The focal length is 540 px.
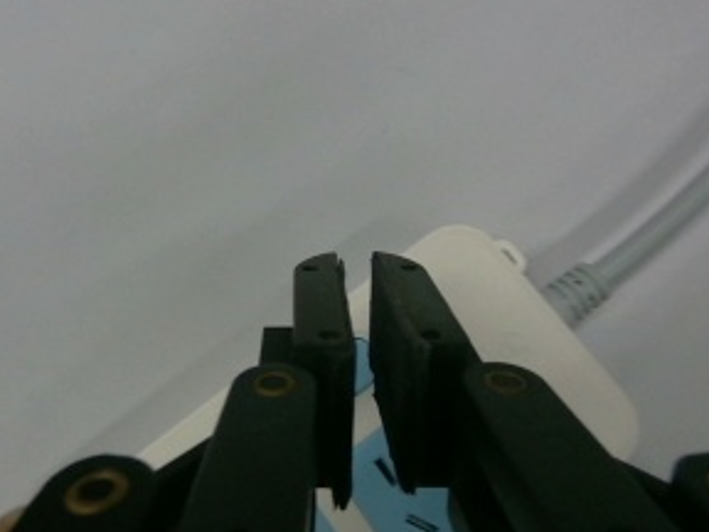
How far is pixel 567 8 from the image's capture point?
7.14 inches

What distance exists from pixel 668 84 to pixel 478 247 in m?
0.09

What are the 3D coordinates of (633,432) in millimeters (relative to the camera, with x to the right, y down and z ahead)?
(66, 39, 132)

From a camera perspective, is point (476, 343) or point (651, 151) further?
point (651, 151)

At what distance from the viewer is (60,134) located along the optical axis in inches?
7.44

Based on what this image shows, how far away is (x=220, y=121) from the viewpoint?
18.4 centimetres

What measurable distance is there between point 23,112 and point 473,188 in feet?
0.55

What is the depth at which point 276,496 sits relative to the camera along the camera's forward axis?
0.05 meters

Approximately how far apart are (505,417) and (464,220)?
0.11m

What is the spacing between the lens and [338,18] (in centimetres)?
18.7

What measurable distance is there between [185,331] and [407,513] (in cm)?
8.9

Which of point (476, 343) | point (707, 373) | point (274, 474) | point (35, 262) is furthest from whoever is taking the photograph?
point (35, 262)

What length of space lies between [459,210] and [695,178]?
0.07 metres

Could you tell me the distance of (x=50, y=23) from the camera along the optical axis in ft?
0.65

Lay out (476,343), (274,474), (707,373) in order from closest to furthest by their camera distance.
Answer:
(274,474) < (476,343) < (707,373)

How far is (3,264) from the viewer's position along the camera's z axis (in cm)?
18.2

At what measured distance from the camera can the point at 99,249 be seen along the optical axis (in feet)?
0.59

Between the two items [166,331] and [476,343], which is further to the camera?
[166,331]

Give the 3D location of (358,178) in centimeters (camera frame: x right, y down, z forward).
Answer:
(0.1, -2.9, 17.7)

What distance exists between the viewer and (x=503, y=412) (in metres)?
0.07

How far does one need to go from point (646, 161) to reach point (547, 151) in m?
0.03

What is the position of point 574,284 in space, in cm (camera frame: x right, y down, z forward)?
(5.8, 0.5, 14.6)
